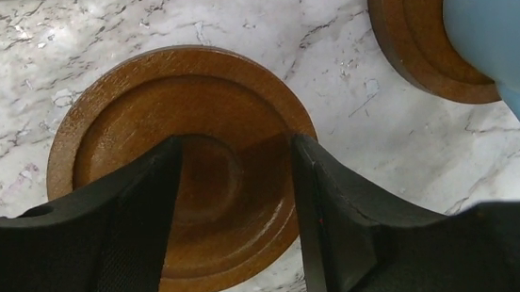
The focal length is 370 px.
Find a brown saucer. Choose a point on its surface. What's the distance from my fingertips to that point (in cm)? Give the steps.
Where the fingertips would meet: at (236, 142), depth ≈ 14.9 cm
Brown saucer: at (235, 114), depth ≈ 14.3 cm
Ahead = object depth − fingertip depth = 14.3 − 14.9 = -0.6 cm
Right of the fingertips ≈ 0.0 cm
Down from the fingertips ≈ -1.1 cm
Total distance = √(ahead² + right² + down²) = √((-0.6)² + 0.0² + (-1.1)²) = 1.3 cm
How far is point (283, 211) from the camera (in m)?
0.156
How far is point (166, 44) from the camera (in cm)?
14.5
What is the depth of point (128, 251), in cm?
8.3
